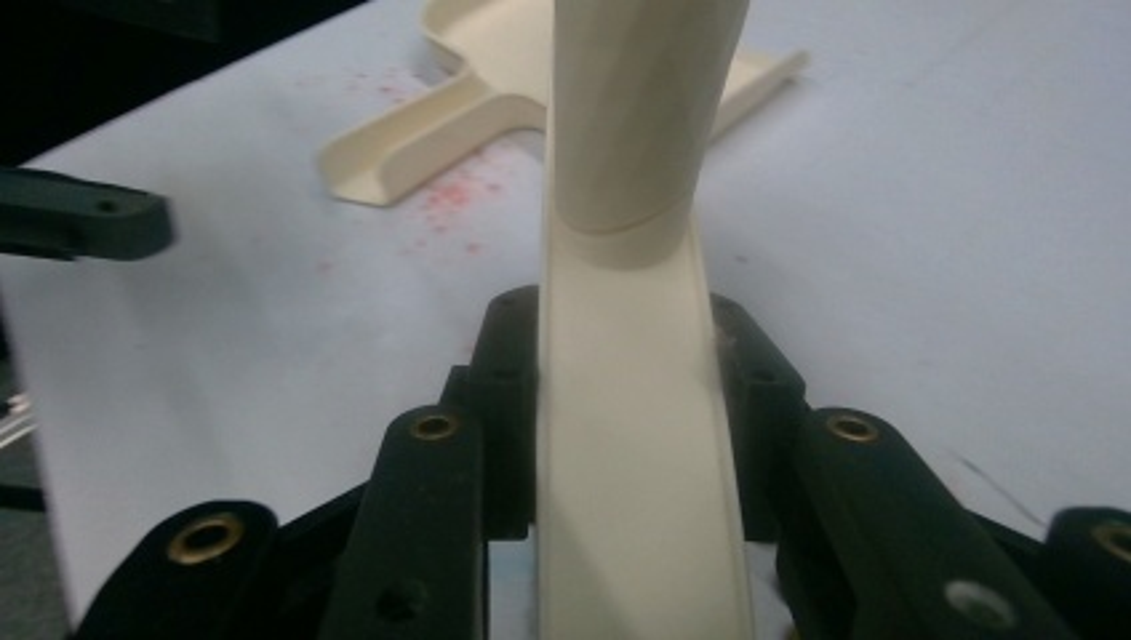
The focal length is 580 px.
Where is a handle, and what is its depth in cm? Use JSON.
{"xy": [390, 153], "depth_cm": 22.6}
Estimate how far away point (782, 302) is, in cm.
18.8
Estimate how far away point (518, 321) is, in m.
0.097
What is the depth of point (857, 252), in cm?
19.6
